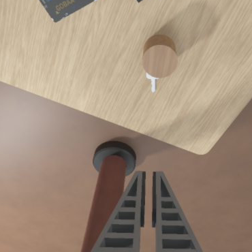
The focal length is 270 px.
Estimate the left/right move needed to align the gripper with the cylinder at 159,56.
right: 11 mm
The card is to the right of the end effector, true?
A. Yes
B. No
B
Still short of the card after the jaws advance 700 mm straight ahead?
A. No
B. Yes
A
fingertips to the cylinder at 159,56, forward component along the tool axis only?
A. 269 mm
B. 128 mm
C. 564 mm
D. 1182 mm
A
